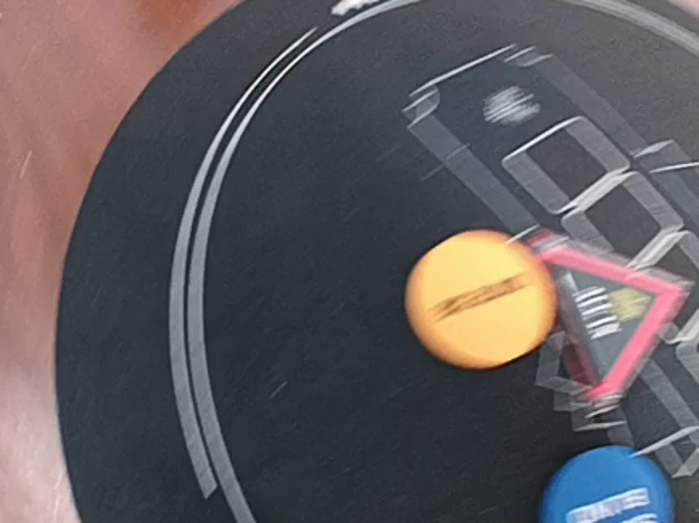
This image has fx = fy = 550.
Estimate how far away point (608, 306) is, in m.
0.190
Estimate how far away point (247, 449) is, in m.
0.166
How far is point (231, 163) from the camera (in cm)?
20.2
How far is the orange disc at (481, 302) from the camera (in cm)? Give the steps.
Physical span ≈ 4.9 cm
Edge pixels: (444, 241), (515, 358)
Span in the image = √((515 - 444)² + (358 - 241)²) = 137 px
Depth = focal length × physical span / span in the image = 550 × 4.9 / 137 = 19.7 cm
